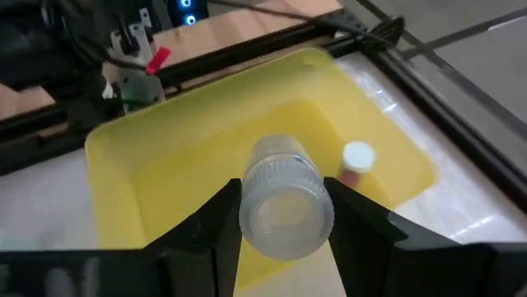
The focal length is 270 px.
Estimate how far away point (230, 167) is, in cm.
28.8
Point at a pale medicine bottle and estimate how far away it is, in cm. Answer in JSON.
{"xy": [287, 207], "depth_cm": 8.7}
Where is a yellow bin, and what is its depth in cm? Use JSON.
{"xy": [207, 140], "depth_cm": 30.6}
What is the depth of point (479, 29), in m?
1.644
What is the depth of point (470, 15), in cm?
173.2
